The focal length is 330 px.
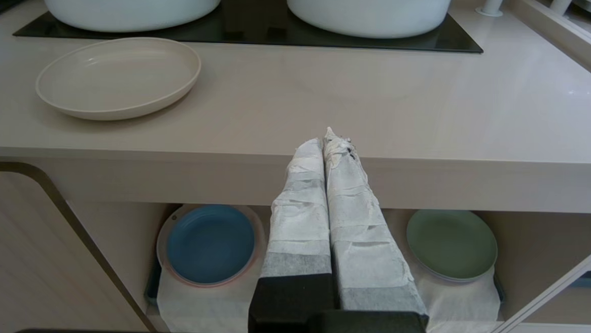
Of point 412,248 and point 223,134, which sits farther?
point 412,248

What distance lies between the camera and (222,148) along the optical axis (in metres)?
0.349

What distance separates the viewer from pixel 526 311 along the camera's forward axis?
64.0 cm

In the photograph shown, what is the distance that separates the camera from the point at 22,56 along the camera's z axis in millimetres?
475

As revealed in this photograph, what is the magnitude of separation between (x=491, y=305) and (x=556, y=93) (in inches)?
17.43

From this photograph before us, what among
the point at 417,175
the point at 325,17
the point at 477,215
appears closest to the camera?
the point at 417,175

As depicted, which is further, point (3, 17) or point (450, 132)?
point (3, 17)

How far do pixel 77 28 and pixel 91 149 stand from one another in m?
0.331

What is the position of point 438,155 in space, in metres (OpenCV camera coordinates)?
(0.155, -0.012, 0.351)

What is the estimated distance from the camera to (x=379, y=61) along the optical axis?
0.502m

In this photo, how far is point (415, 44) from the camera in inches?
21.17

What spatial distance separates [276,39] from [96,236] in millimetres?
418

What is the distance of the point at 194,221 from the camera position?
0.757 metres

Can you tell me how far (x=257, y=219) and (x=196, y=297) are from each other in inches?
8.12

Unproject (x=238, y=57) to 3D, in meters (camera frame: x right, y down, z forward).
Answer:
(-0.086, -0.166, 0.497)

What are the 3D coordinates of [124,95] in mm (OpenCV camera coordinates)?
(-217, -91, 414)

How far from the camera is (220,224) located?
76.6 centimetres

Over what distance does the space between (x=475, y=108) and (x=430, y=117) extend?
6.7cm

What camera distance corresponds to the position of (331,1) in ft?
1.698

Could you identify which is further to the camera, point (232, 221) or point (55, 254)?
point (232, 221)

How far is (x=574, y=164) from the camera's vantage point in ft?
1.146

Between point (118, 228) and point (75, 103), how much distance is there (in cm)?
25.5

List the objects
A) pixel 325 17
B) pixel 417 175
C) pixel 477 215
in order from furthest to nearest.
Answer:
pixel 477 215, pixel 325 17, pixel 417 175
